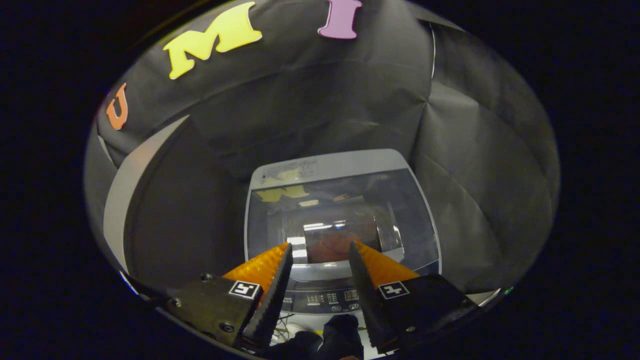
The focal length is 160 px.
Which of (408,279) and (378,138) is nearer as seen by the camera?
(408,279)

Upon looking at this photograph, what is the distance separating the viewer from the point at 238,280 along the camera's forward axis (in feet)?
0.222

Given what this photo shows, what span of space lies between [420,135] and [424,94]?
213 mm

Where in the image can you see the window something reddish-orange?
[333,245]

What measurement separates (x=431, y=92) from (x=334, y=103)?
0.410 m

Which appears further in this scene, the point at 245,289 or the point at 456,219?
the point at 456,219

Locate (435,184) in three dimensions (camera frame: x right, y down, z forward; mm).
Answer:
(465, 11, 561)

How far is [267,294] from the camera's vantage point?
0.213 feet

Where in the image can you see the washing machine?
[339, 220]

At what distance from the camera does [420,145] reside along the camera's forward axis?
0.601m

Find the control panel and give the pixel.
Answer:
(325,299)

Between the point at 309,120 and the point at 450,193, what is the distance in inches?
27.05

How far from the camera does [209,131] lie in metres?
0.528

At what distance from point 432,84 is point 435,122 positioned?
183mm

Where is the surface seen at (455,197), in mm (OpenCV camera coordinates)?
(494, 68, 452)

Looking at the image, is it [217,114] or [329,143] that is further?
[329,143]

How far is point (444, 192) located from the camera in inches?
19.96

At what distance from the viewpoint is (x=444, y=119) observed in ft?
1.349

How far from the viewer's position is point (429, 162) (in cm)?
57.4

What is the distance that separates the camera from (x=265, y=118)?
586mm
